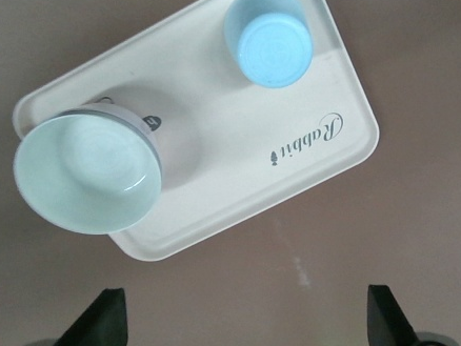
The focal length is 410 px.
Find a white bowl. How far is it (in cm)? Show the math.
Location: (92, 169)
Endpoints: (72, 113), (102, 234)
Apparent size = sqrt((102 - 72)**2 + (234 - 113)**2) = 125 px
Physical size ~ 11.4 cm
Distance = focal length * physical size / apparent size = 410 * 11.4 / 125 = 37.4 cm
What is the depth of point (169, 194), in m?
0.43
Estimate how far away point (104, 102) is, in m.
0.38
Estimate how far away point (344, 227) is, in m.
0.48
